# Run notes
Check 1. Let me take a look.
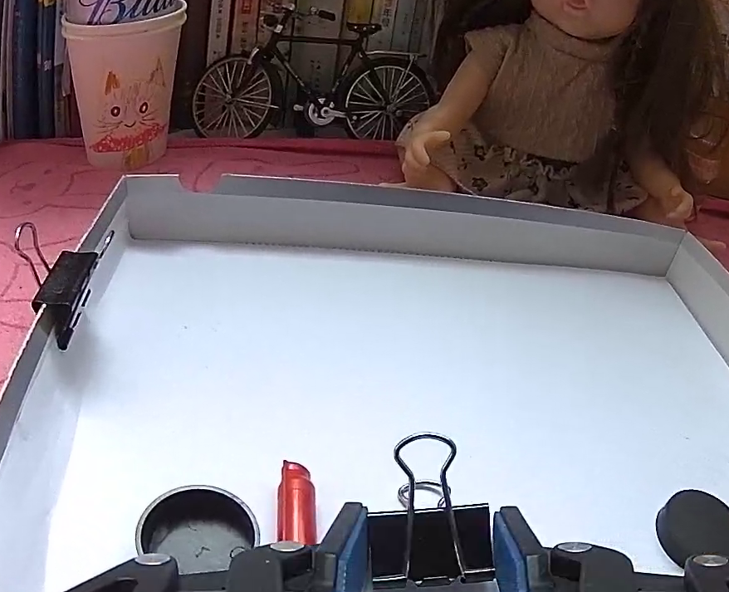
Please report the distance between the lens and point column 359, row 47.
16.4 inches.

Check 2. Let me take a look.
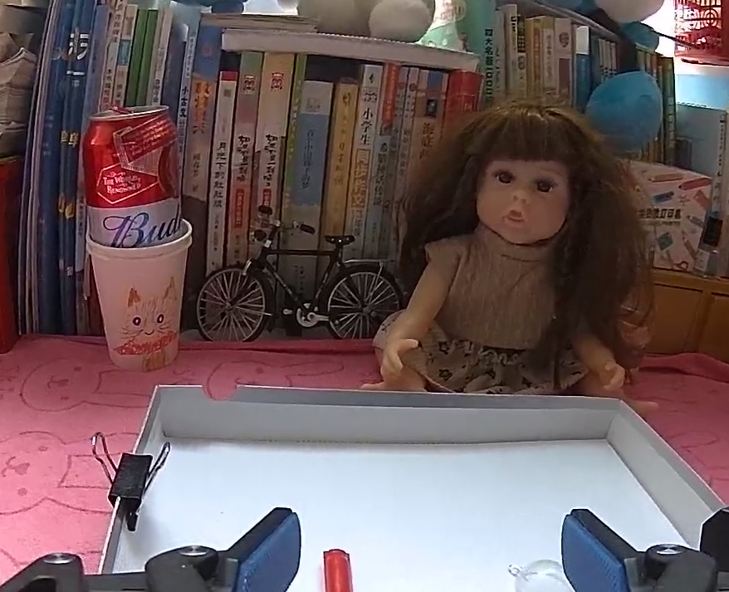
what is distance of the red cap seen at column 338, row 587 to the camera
9.5 inches.

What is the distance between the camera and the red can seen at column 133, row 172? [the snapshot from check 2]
14.9 inches.

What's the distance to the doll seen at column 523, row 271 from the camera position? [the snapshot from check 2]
17.3 inches.

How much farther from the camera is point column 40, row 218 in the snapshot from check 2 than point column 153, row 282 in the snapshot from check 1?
7.1 inches.

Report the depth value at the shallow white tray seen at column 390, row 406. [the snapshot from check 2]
14.6 inches.

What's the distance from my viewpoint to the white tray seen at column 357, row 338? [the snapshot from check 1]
9.9 inches.

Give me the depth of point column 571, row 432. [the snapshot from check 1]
8.7 inches.

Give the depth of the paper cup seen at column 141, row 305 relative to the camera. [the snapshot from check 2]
16.3 inches.

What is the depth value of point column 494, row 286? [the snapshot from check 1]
11.7 inches.

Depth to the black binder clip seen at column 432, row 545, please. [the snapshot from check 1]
5.8 inches.

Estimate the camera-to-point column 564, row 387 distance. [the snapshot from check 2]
17.6 inches.

